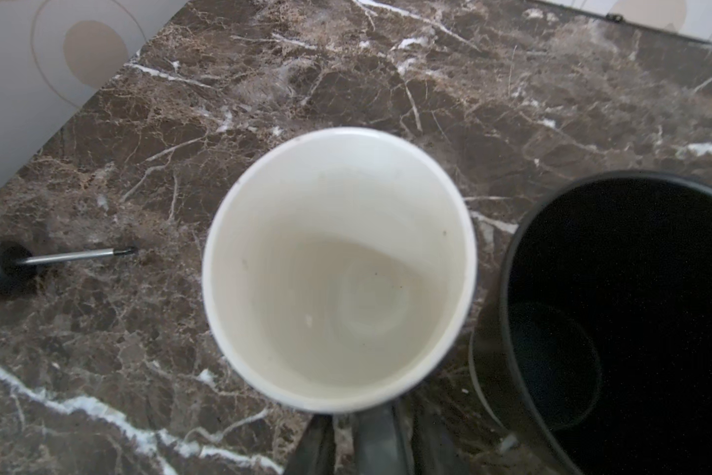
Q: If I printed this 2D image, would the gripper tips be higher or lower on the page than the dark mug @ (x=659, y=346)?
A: lower
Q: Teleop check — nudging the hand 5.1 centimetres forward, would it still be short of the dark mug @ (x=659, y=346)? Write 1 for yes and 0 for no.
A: 0
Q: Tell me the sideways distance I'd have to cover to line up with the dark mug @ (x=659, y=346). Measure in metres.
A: right: 0.12 metres
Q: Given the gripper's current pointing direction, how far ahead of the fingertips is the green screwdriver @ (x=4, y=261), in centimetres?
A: 11 centimetres
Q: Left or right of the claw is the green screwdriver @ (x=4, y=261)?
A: left
